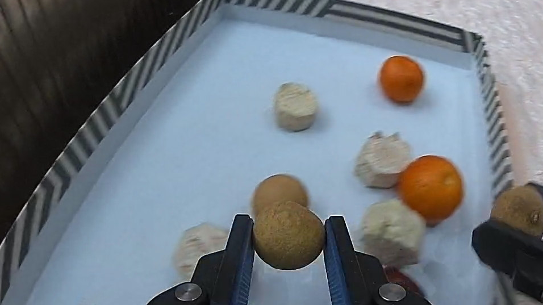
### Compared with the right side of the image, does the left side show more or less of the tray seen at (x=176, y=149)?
more

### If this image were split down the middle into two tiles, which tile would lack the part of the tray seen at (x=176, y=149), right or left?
right

